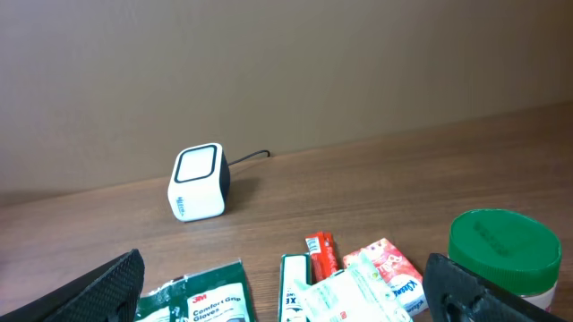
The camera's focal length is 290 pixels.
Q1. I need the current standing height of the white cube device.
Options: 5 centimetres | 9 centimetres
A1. 9 centimetres

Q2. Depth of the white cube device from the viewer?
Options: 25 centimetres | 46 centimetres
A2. 46 centimetres

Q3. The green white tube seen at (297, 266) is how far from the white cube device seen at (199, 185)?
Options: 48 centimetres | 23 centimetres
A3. 23 centimetres

